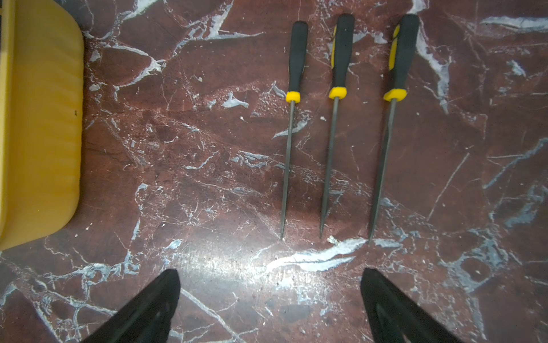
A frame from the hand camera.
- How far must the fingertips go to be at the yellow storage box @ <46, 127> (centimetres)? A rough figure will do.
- about 23 cm
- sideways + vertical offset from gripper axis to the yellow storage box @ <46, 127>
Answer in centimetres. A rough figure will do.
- 20 cm to the left, then 4 cm up
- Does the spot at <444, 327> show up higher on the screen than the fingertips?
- no
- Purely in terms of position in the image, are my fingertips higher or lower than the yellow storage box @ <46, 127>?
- lower
